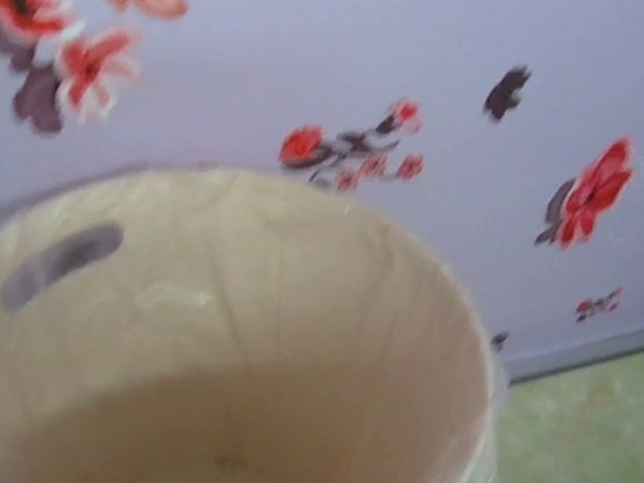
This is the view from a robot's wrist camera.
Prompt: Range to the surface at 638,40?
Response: Somewhere near 19.5 inches.

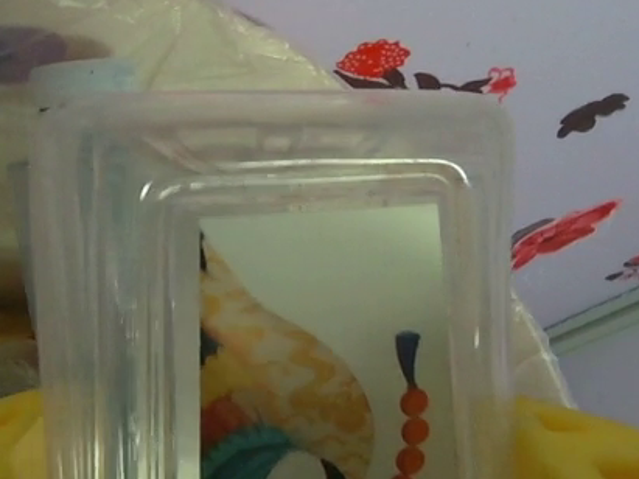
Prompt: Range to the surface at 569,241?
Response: Somewhere near 21.4 inches.

